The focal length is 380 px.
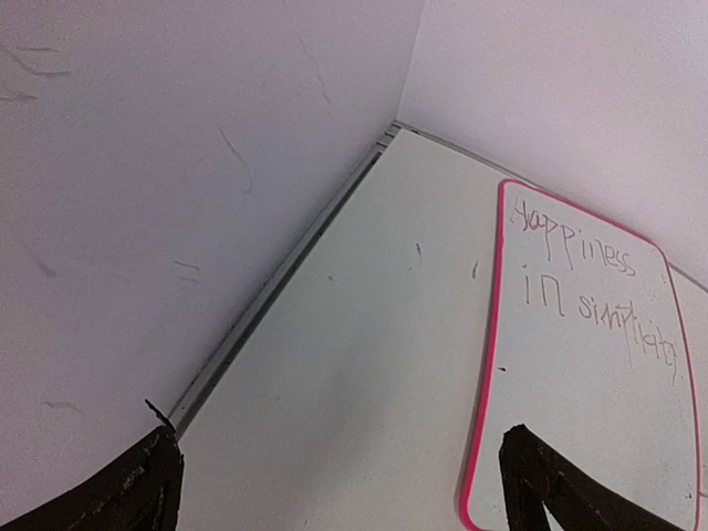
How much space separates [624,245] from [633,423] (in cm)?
25.6

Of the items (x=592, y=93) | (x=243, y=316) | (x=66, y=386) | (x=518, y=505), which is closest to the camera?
(x=518, y=505)

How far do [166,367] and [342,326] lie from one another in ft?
0.488

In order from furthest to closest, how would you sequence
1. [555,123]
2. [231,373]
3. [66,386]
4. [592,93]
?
[555,123] > [592,93] > [231,373] > [66,386]

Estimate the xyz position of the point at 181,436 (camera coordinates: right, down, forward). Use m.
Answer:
(-0.124, 0.135, 0.247)

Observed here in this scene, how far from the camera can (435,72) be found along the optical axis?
468 mm

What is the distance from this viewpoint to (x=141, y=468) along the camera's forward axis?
0.228 feet

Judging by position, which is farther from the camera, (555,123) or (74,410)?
(555,123)

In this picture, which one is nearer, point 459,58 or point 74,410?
point 74,410

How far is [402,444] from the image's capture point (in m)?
0.264

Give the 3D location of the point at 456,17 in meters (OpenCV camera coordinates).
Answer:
(0.142, -0.307, 0.398)

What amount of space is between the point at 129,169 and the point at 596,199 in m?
0.570

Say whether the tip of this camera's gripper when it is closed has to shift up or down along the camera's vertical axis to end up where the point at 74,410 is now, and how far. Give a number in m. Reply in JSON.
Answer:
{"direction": "down", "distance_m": 0.032}

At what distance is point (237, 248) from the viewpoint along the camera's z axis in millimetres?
275

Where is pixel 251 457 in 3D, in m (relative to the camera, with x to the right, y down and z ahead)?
(-0.069, 0.146, 0.246)

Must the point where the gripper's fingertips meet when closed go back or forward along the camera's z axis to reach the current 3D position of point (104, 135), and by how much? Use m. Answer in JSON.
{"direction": "forward", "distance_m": 0.030}

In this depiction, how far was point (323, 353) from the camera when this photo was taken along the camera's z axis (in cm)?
30.2

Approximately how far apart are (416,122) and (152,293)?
0.464 m

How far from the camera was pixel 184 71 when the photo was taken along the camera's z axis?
0.147 metres

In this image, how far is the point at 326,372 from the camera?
29.4 cm

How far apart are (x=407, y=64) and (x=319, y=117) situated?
24.3 cm

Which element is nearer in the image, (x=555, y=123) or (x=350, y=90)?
(x=350, y=90)

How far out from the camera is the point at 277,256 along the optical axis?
351 mm

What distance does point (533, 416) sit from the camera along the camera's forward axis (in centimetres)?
28.0

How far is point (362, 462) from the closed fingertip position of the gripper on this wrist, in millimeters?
189

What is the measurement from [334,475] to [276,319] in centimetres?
13.8

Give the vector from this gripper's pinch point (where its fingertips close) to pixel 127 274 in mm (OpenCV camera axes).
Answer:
(-112, -43, 78)
